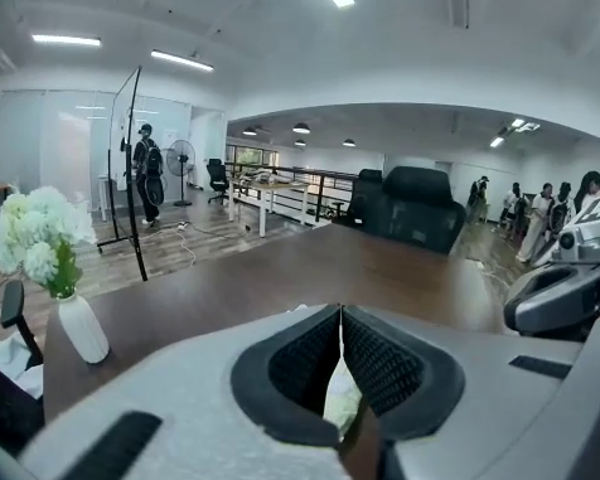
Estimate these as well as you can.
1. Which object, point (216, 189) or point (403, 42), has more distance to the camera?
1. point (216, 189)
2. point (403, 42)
1
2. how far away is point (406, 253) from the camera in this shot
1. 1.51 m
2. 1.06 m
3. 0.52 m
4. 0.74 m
4
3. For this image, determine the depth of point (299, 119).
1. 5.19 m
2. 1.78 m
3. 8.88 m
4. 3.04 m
1
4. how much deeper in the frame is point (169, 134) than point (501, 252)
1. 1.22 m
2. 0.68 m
1
